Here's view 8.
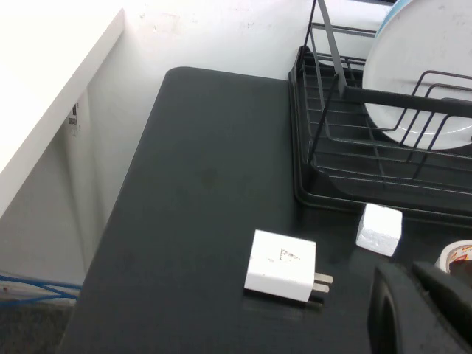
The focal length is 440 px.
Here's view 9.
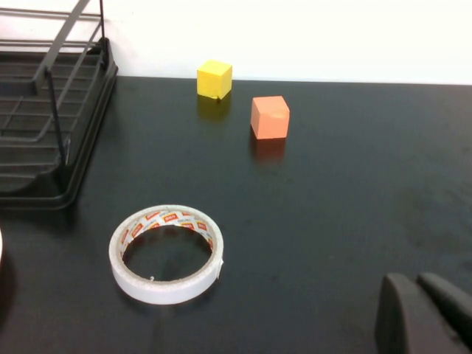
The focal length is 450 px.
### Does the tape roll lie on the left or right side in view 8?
Right.

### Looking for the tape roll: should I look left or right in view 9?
Left.

